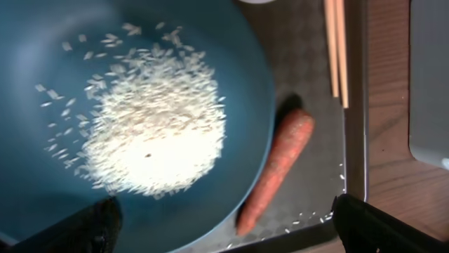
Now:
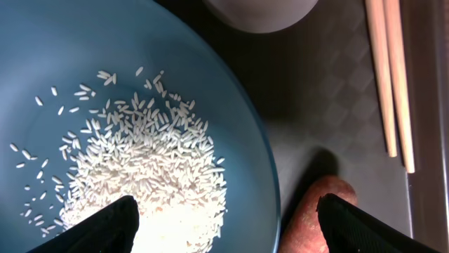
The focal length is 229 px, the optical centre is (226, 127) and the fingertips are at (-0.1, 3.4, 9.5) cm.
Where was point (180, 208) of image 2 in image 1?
[193, 133]
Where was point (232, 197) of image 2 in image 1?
[232, 126]
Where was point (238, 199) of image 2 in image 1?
[237, 126]
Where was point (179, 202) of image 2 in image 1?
[193, 128]
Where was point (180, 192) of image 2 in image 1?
[193, 121]
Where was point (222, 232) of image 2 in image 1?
[222, 153]
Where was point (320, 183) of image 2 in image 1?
[293, 113]
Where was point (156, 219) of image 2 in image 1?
[174, 142]
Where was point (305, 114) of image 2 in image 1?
[281, 66]
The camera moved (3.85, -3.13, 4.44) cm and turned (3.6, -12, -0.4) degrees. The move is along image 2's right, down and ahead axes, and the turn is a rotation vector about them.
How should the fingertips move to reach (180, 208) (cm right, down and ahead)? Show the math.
Match in image 1: (193, 133)
Lens distortion: small
With the camera's turn undone = (193, 133) rotated by (-3.6, 12, 0.4) degrees = (241, 147)
Shift in x = 241 - 180 = 61 px
Pixels from centre = 241 - 226 = 15 px
Depth = (focal length * move right - pixels from centre * move ahead) / shift = (229 * 3.85 - 15 * 4.44) / 61 = (881.65 - 66.6) / 61 = 815.05 / 61 = 13.4 cm
Right of the camera = (x - centre x) * depth / focal length = (180 - 226) * 13.4 / 229 = -2.7 cm
Down from the camera = (y - centre y) * depth / focal length = (208 - 127) * 13.4 / 229 = 4.7 cm
From the fingertips = (right, down, depth) - fingertips = (-2.7, 4.7, 13.4) - (-0.1, 3.4, 9.5) = (-2.6, 1.3, 3.9) cm
Between the fingers? no
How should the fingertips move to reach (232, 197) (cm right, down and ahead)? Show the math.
Match in image 1: (232, 126)
Lens distortion: small
With the camera's turn undone = (232, 126) rotated by (-3.6, 12, 0.4) degrees = (281, 141)
Shift in y = 141 - 197 = -56 px
Pixels from centre = 141 - 127 = 14 px
Depth = (focal length * move down - pixels from centre * move ahead) / shift = (229 * (-3.13) - 14 * 4.44) / (-56) = (-716.77 - 62.16) / (-56) = -778.93 / (-56) = 13.9 cm
Right of the camera = (x - centre x) * depth / focal length = (232 - 226) * 13.9 / 229 = 0.4 cm
Down from the camera = (y - centre y) * depth / focal length = (197 - 127) * 13.9 / 229 = 4.2 cm
From the fingertips = (right, down, depth) - fingertips = (0.4, 4.2, 13.9) - (-0.1, 3.4, 9.5) = (0.5, 0.8, 4.4) cm
Between the fingers? no
